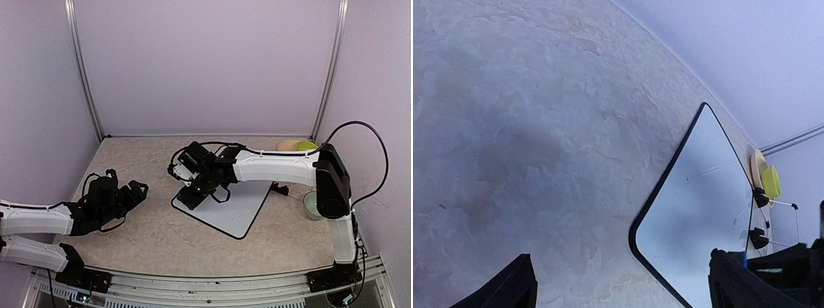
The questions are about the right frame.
camera depth of the whiteboard @ [708, 193]: 37.2 cm
depth to the spot at [645, 294]: 21.4 cm
the spot at [586, 52] camera distance: 28.1 cm
extra depth of the spot at [727, 108] over the spot at [573, 271]: 49.5 cm
which farther the spot at [604, 226] vs the spot at [760, 97]: The spot at [760, 97]
distance camera to the spot at [806, 168]: 67.4 cm
line length the whiteboard @ [708, 193] to the spot at [573, 271]: 27.9 cm
